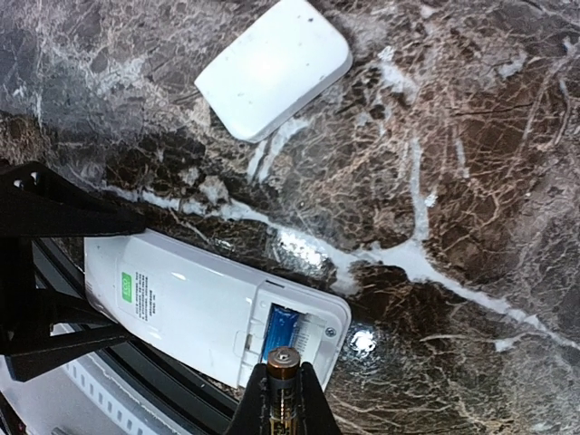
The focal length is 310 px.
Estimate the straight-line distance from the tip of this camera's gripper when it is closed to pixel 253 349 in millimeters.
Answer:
26

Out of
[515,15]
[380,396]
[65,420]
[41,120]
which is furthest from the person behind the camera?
[65,420]

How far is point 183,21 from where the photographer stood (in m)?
0.122

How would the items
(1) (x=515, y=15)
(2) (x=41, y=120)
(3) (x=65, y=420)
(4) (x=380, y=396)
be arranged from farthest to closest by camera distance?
(3) (x=65, y=420) > (2) (x=41, y=120) > (4) (x=380, y=396) > (1) (x=515, y=15)

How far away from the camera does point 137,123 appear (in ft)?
0.454

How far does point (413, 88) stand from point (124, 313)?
16.3cm

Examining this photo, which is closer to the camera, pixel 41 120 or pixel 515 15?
pixel 515 15

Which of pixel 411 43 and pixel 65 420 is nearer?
pixel 411 43

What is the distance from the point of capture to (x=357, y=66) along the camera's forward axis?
0.102m

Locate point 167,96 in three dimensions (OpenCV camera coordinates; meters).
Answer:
(-0.053, -0.057, 0.130)

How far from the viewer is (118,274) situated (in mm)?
135

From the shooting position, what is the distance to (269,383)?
0.272 feet

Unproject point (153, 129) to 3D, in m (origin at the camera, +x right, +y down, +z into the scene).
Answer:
(-0.061, -0.042, 0.136)

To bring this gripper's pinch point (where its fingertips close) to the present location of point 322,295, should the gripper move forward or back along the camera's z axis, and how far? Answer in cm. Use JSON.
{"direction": "forward", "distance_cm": 2.0}

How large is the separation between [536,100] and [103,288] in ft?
0.692

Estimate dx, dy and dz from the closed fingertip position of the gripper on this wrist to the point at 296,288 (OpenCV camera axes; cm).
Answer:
(0.5, -2.5, 2.2)

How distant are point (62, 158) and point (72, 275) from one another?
0.265 ft

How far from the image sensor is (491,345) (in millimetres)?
100

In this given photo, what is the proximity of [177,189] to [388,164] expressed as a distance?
9.1 cm

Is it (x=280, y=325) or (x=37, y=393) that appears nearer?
(x=280, y=325)

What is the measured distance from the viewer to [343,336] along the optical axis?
0.363 ft

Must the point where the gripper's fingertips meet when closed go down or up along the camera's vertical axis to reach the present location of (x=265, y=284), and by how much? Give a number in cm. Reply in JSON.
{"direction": "up", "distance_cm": 2.7}

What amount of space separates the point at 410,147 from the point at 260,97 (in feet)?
0.184

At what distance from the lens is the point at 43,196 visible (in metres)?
0.126

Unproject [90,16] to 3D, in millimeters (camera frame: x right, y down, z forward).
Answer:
(-121, -128, 142)

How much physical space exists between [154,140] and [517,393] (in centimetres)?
20.8

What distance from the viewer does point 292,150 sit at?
0.379 ft
